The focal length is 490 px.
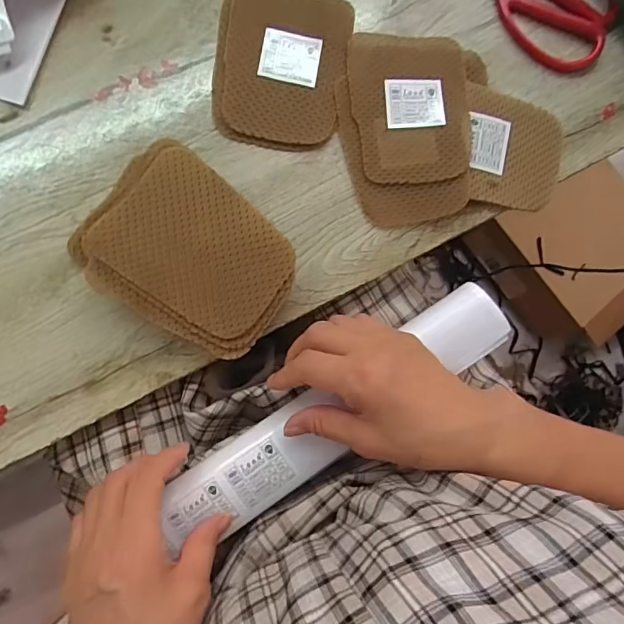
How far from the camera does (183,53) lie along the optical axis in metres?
0.383

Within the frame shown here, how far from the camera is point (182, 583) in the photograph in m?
0.267

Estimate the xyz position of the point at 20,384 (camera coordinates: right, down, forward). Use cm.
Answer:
(-20.4, 5.1, 34.6)

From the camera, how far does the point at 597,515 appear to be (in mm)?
225

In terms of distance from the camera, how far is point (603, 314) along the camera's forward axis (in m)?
0.874

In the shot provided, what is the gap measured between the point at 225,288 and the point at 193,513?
0.149 metres

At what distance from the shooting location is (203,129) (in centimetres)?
37.8

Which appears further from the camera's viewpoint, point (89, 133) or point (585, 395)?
point (585, 395)

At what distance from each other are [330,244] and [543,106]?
218 millimetres

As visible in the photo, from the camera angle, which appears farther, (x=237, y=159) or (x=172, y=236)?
(x=237, y=159)

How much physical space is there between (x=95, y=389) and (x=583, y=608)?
0.308 meters

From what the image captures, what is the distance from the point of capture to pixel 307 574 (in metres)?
0.235

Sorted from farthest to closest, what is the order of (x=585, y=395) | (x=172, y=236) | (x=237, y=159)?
(x=585, y=395)
(x=237, y=159)
(x=172, y=236)

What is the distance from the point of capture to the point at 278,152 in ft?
1.259

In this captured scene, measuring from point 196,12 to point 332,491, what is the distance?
37.2 cm

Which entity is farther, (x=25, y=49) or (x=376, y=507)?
(x=25, y=49)

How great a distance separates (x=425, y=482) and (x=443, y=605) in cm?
10.4

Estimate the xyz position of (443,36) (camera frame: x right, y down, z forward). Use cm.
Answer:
(10.9, -22.8, 40.8)

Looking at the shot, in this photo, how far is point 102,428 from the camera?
0.361 m

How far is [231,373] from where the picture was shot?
378 millimetres

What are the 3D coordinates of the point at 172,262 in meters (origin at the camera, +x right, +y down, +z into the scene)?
(-0.094, -0.034, 0.333)

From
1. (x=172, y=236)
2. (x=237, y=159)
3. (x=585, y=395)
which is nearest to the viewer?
(x=172, y=236)

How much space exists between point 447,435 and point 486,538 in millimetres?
67
